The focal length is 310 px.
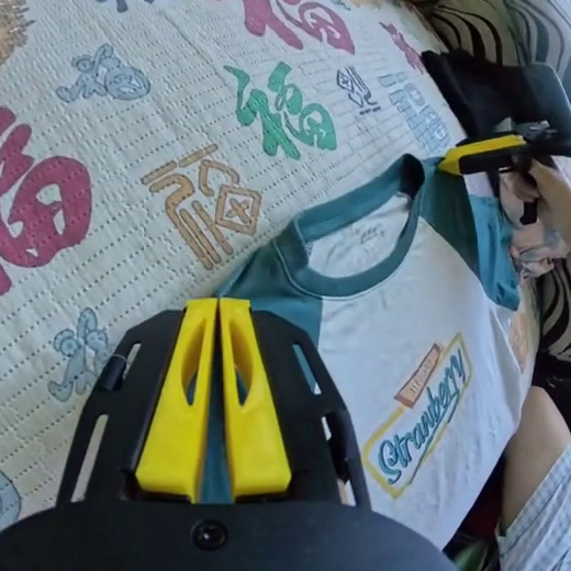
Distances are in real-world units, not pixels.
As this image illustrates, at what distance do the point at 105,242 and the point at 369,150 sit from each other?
271 millimetres

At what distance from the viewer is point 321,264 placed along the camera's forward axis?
0.25 m

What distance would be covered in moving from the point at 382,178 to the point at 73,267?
287 mm

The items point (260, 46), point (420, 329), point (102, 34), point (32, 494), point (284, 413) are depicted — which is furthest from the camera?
point (420, 329)

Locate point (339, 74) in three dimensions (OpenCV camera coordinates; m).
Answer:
(0.073, -0.240, 0.310)

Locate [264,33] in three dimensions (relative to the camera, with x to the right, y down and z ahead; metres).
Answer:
(-0.009, -0.262, 0.261)

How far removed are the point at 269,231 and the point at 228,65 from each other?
0.518 feet

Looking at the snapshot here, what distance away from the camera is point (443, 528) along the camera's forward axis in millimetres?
352

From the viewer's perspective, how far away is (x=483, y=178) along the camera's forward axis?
1.697 ft

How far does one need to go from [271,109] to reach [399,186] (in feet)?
0.52

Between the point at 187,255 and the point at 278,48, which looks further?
the point at 278,48

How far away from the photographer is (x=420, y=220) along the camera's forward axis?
0.34 m

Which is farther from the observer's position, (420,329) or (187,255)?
(420,329)

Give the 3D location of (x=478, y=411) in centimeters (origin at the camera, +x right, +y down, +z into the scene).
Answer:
(29.2, 17.7, 39.4)

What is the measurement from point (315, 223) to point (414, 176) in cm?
17.5

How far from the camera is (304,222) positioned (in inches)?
9.36

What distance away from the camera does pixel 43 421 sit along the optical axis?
13.2 centimetres

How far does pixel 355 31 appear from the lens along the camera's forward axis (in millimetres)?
365

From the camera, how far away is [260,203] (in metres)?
0.23

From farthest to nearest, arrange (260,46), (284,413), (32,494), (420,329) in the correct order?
(420,329)
(260,46)
(32,494)
(284,413)

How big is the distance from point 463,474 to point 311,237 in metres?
0.42

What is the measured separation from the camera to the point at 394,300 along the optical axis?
0.29 metres

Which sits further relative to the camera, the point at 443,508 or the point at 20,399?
the point at 443,508
